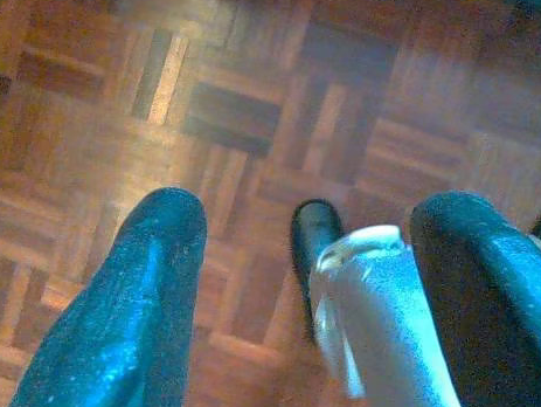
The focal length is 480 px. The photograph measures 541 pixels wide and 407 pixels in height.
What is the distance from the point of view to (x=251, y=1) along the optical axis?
2.071 feet

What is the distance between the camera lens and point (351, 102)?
25.11 inches

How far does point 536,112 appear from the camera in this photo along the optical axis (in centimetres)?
62.6

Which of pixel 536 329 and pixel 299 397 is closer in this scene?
pixel 536 329

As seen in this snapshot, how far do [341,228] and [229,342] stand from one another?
22.9cm

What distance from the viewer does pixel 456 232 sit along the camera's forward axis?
8.5 cm

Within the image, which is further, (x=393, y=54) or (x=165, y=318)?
(x=393, y=54)

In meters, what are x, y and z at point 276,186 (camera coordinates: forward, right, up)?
(0.653, 0.007, 0.023)

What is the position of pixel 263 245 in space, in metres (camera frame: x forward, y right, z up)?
(0.661, -0.011, -0.058)

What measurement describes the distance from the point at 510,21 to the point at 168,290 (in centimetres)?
68.5

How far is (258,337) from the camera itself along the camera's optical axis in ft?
2.20

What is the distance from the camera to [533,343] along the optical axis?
0.06m

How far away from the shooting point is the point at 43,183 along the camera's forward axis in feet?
2.19

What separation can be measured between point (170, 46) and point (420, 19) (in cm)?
34.1

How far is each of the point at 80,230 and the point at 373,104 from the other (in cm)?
44.6

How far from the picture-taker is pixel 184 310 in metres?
0.08

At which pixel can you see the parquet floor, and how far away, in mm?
[250,49], 639 mm
